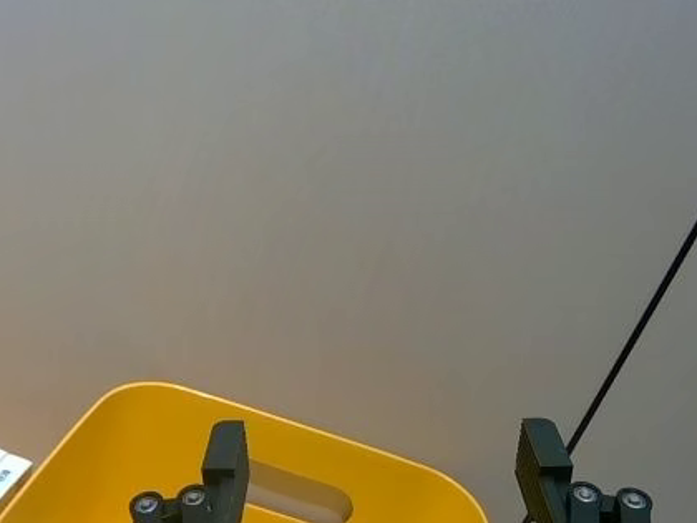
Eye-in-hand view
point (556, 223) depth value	291 mm
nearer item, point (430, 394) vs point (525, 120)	Point (525, 120)
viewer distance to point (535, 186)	287 mm
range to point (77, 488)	304 mm
